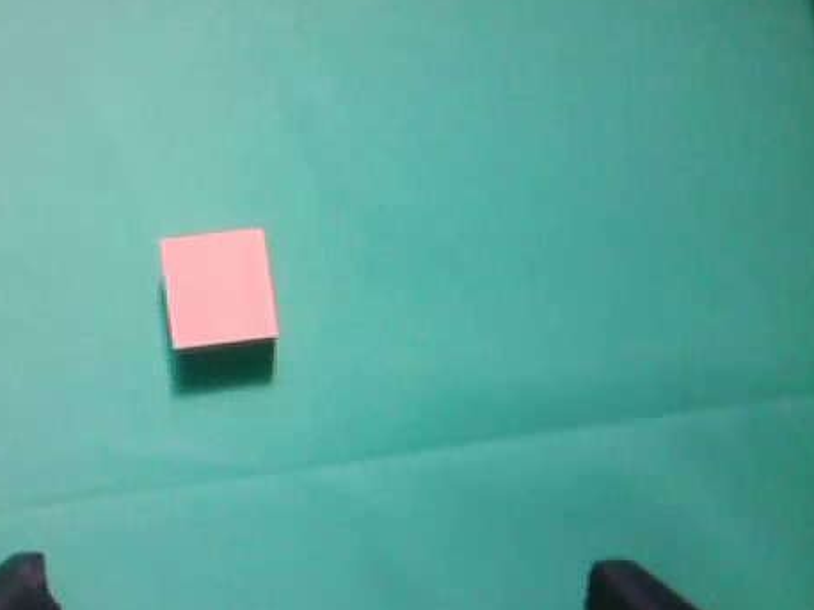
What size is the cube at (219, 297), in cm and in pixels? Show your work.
True span ≈ 3.1 cm
Endpoints: (213, 232), (225, 344)
Span in the image = sqrt((225 - 213)^2 + (344 - 232)^2) = 113 px
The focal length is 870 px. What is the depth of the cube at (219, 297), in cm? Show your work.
Depth = focal length * true span / span in the image = 870 * 3.1 / 113 = 23.9 cm
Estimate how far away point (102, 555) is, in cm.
26.0
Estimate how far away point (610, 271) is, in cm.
28.0
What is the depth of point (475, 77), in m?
0.279
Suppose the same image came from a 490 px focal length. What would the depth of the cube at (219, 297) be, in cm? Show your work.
Depth = focal length * true span / span in the image = 490 * 3.1 / 113 = 13.4 cm
